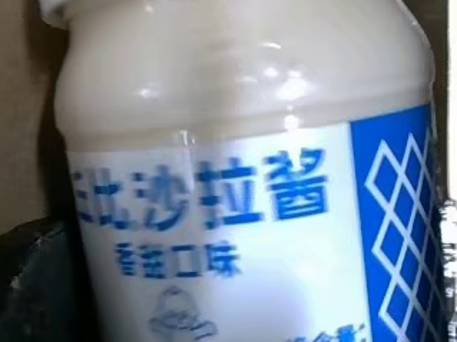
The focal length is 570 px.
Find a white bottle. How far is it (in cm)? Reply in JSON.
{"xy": [245, 86], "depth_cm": 6.6}
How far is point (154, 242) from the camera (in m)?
0.07
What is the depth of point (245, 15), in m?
0.07
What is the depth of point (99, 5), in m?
0.07
